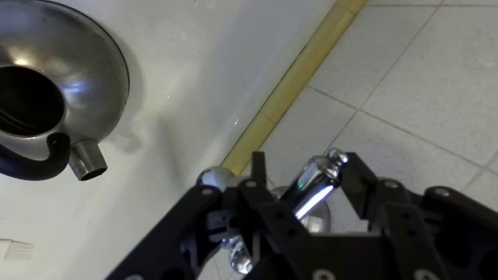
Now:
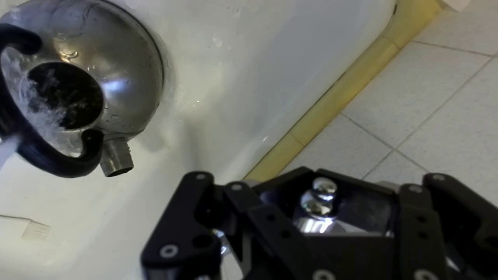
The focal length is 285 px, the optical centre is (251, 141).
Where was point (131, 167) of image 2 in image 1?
[105, 168]
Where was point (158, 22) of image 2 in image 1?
[115, 20]
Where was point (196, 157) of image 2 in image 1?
[173, 152]
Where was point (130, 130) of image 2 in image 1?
[99, 130]
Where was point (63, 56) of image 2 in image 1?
[14, 60]
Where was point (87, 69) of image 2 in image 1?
[42, 71]
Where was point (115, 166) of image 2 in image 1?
[87, 168]
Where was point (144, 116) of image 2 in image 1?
[111, 115]
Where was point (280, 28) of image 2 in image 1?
[240, 12]
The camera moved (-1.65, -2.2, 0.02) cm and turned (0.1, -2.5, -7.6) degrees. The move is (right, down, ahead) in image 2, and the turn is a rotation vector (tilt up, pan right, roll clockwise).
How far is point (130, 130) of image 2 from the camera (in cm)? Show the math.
Same point in image 1: (99, 130)
Lens distortion: small
Without the rotation = (99, 130) rotated by (-0.1, 2.5, 7.6) degrees = (117, 112)
Disparity in y = 112 − 130 = -18 px
Pixels from centre = 112 − 141 = -29 px
Depth = (focal length × move down − pixels from centre × move ahead) / disparity = (285 × (-2.2) − (-29) × 0.02) / (-18) = (-627 − (-0.58)) / (-18) = -626.42 / (-18) = 34.8 cm
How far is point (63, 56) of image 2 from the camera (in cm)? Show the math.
Same point in image 1: (14, 60)
Lens distortion: small
Without the rotation = (14, 60) rotated by (-0.1, 2.5, 7.6) degrees = (47, 34)
Disparity in y = 34 − 56 = -22 px
Pixels from centre = 34 − 141 = -107 px
Depth = (focal length × move down − pixels from centre × move ahead) / disparity = (285 × (-2.2) − (-107) × 0.02) / (-22) = (-627 − (-2.14)) / (-22) = -624.86 / (-22) = 28.4 cm
